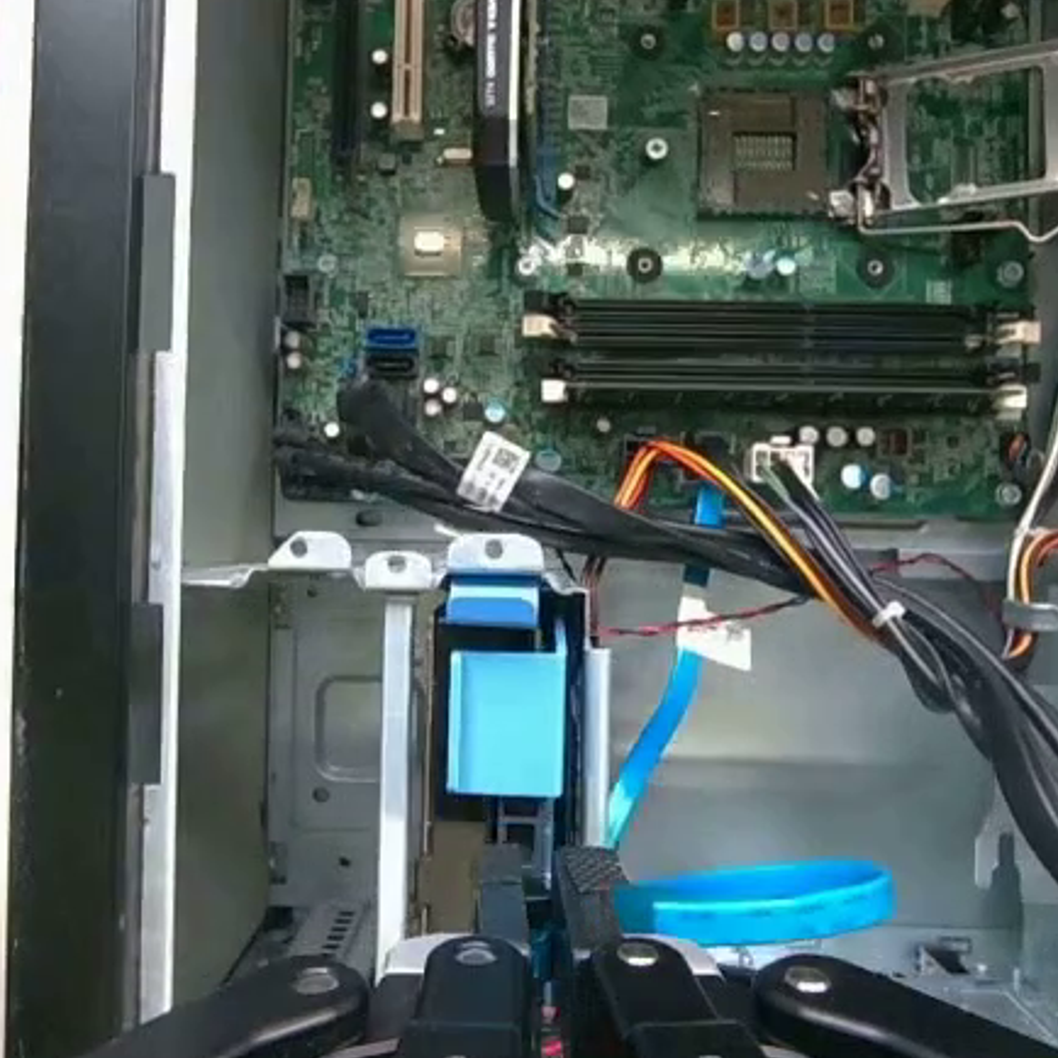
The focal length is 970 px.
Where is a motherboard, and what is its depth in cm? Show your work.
Position in the image: (576, 145)
Endpoints: (286, 223), (1015, 223)
Apparent size = 1015 - 286 = 729 px
Physical size ≈ 23.1 cm
Depth = focal length × physical size / apparent size = 970 × 23.1 / 729 = 30.7 cm
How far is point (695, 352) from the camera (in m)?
0.311
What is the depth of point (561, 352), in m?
0.314
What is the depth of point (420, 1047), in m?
0.092
